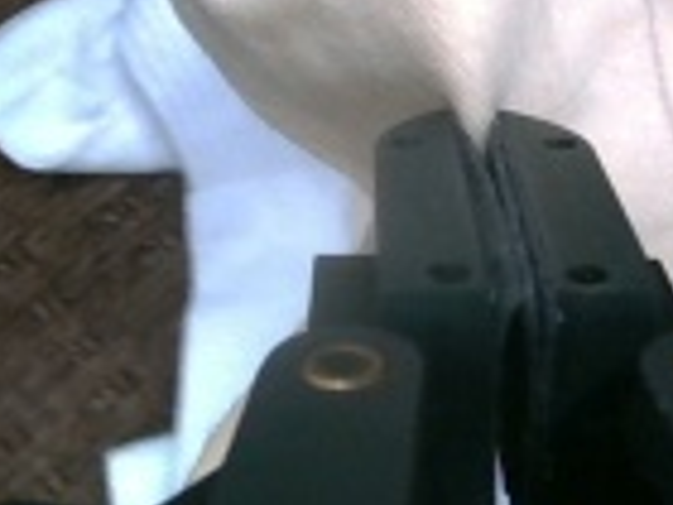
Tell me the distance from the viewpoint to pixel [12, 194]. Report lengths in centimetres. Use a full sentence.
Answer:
The estimated depth of pixel [12, 194] from the camera is 23.7 centimetres.
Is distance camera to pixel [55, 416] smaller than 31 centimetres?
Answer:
Yes.
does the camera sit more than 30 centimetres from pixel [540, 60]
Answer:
No.
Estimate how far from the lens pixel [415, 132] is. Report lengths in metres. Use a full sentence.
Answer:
The estimated depth of pixel [415, 132] from the camera is 0.110 metres.
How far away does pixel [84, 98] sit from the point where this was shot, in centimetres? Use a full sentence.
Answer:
Pixel [84, 98] lies at roughly 22.8 centimetres from the camera.
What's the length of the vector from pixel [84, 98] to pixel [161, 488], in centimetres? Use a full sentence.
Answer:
The real-world distance between pixel [84, 98] and pixel [161, 488] is approximately 8.5 centimetres.
